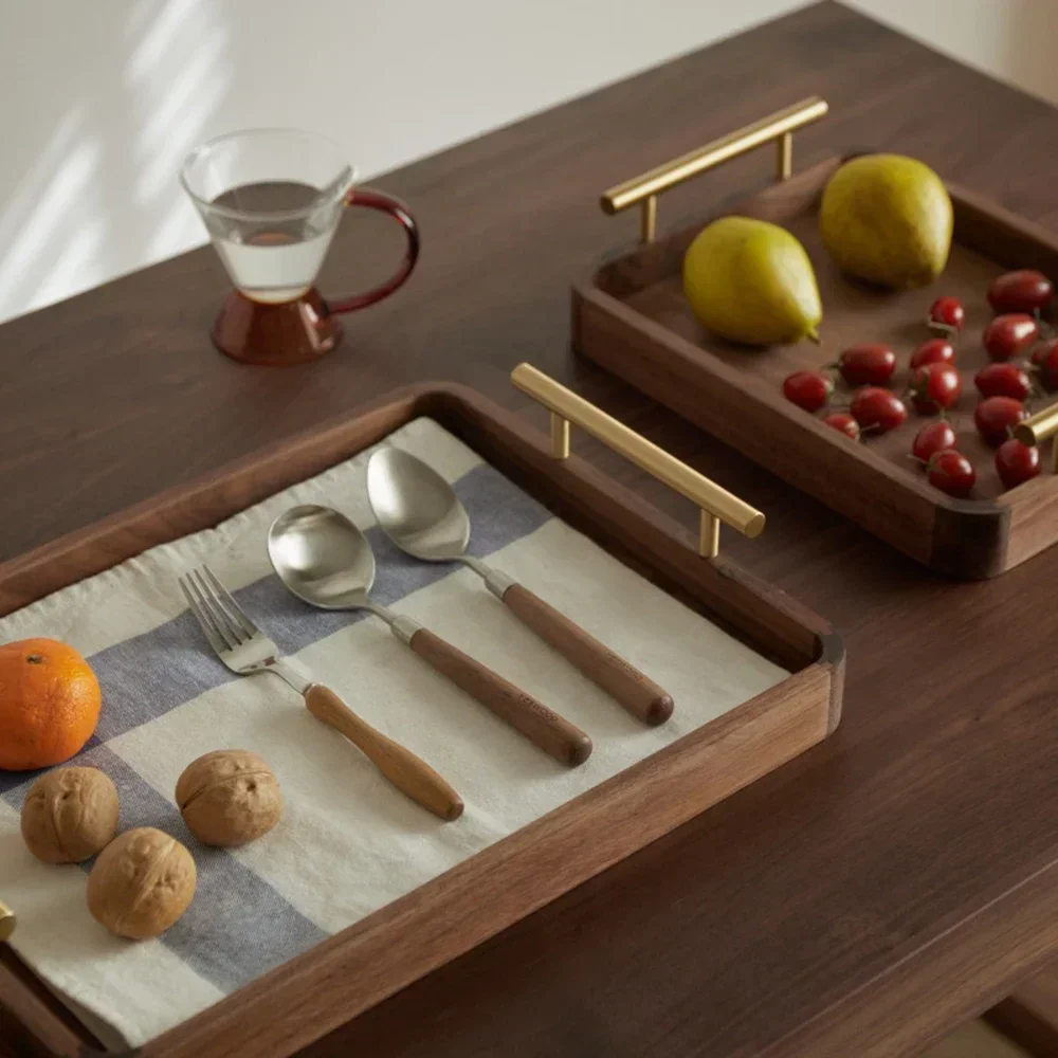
Operator: Given the dinner fork and the yellow pear at pixel (751,283), return the one farther from the camera.
Robot: The yellow pear.
Operator: Is the clear glass mug in front of the point at (363,801), as seen from the camera? Return a boolean.
Robot: False
Operator: Is the point at (198,525) out past 800 millimeters from the camera? Return a boolean.
Robot: True
Operator: distance camera the point at (638,194)
Roughly is fine.
Robot: 1329 millimeters.
Operator: Camera-to-point at (960,734) range? Roughly is fine.
Robot: 1110 millimeters.
Operator: What is the direct line distance between the dinner fork at pixel (315,695) and the yellow pear at pixel (751,283)? Roughly is fine.
Robot: 325 millimeters.
